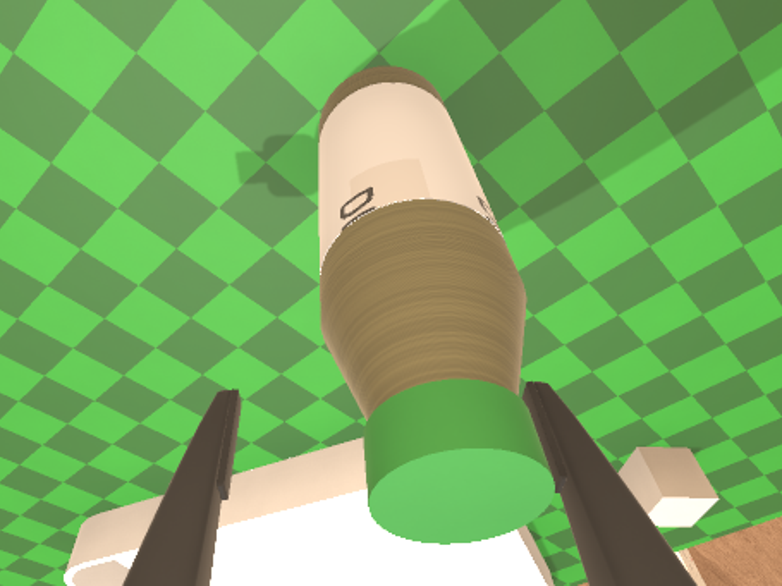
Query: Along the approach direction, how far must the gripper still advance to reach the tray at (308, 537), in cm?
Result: 9.2 cm
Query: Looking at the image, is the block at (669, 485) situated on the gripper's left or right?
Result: right
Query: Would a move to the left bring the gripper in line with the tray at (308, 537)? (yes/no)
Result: yes
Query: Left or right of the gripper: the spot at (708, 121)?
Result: right
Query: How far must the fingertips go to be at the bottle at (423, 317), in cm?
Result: 4.8 cm
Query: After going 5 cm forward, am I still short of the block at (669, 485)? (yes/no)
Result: yes
